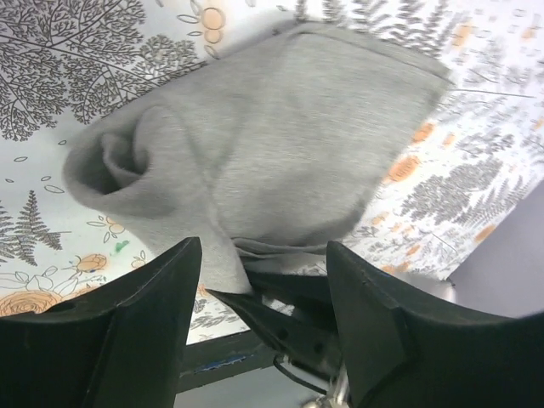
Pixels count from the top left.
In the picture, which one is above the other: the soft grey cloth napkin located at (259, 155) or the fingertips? the soft grey cloth napkin located at (259, 155)
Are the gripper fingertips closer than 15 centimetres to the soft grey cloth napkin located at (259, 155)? yes
